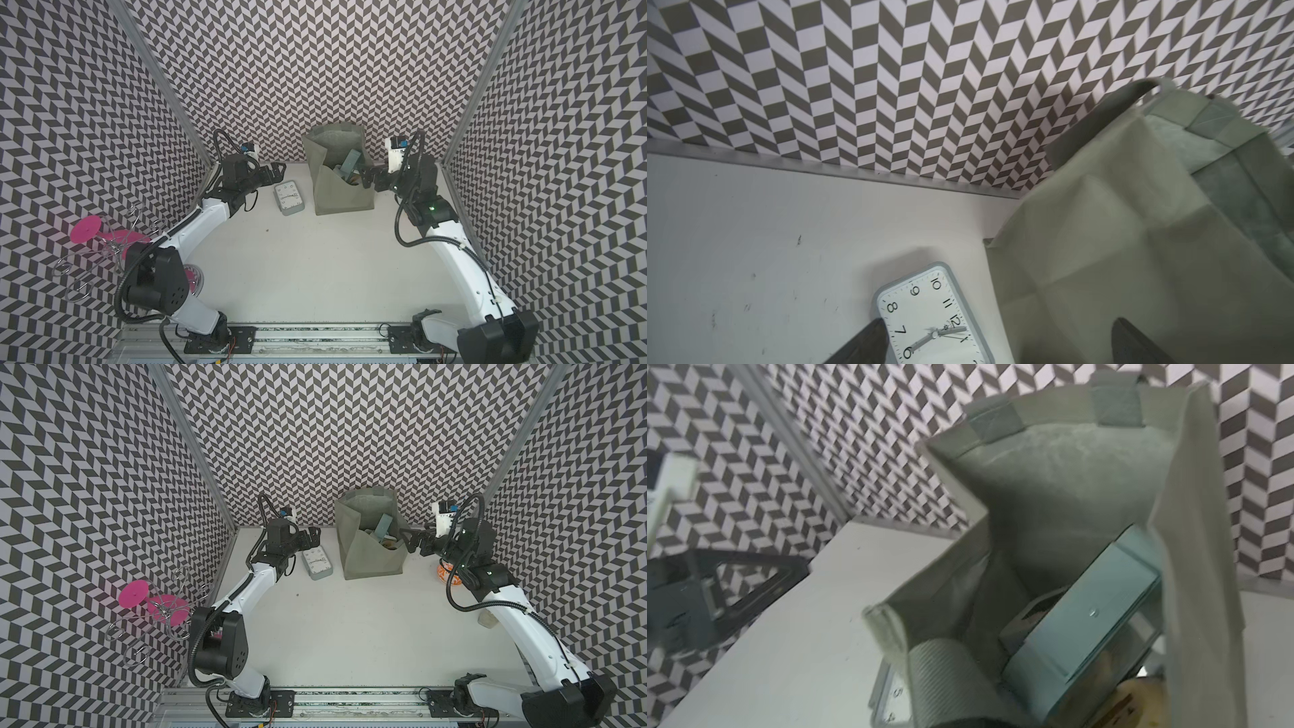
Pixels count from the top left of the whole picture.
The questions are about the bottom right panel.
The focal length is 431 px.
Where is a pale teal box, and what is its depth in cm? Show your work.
Location: (1087, 618)
Edge pixels: (1060, 599), (1109, 640)
Apparent span = sqrt((1109 - 1060)^2 + (640 - 599)^2) = 64 px
Physical span: about 4.0 cm
Depth = focal length * physical span / apparent span = 431 * 4.0 / 64 = 26.9 cm
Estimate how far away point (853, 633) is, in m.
0.641
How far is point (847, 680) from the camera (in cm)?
58.1
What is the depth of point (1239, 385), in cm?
39.7
